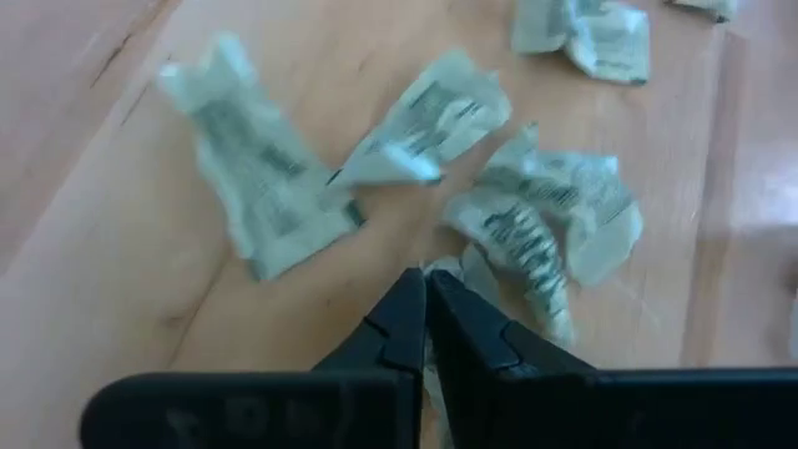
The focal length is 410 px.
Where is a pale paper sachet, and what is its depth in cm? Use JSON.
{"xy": [267, 176], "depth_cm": 10.7}
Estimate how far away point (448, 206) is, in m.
0.115
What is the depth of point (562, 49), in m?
0.138
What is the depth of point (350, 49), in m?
0.125
